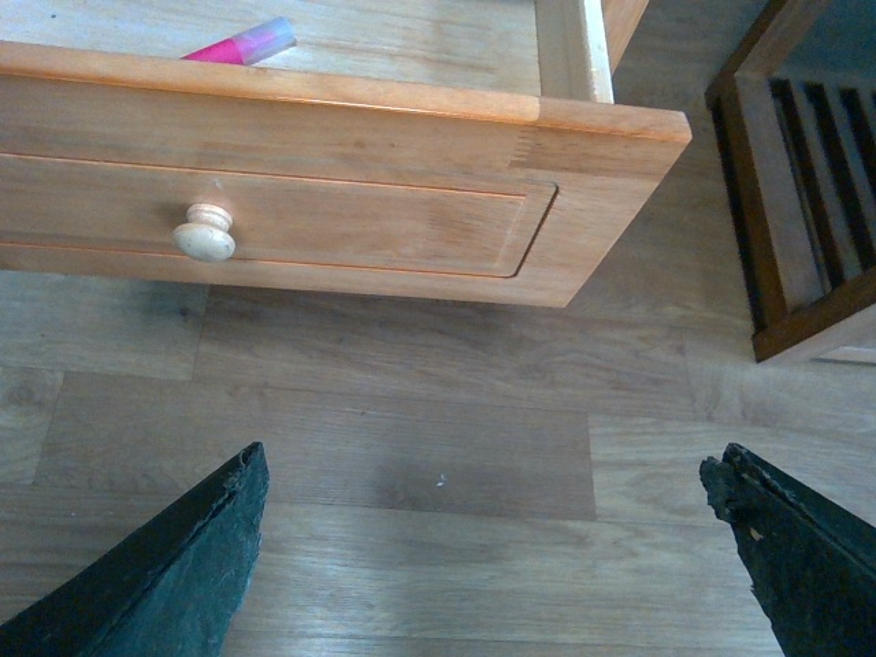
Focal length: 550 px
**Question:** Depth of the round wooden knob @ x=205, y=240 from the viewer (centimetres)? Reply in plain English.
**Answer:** The depth of the round wooden knob @ x=205, y=240 is 22.5 cm.

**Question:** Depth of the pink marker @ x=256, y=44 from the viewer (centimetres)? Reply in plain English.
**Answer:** The depth of the pink marker @ x=256, y=44 is 31.4 cm.

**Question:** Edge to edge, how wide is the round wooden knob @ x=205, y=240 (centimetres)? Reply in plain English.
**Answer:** The round wooden knob @ x=205, y=240 is roughly 2.2 cm across.

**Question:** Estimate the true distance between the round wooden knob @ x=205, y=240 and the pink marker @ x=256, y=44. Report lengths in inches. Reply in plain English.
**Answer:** The direct distance between the round wooden knob @ x=205, y=240 and the pink marker @ x=256, y=44 works out to 6.2 in.

